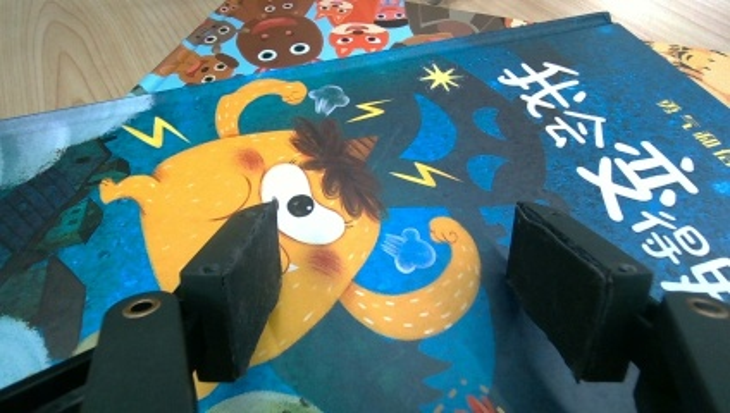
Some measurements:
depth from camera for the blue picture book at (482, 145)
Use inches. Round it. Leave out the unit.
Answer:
5
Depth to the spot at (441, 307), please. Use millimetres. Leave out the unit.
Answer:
100
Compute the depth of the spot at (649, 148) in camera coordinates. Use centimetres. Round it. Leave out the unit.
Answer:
13
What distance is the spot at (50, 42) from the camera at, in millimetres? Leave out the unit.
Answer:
222
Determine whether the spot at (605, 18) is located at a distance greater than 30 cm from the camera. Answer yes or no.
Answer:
No.
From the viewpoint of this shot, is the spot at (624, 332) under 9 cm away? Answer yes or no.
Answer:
Yes.
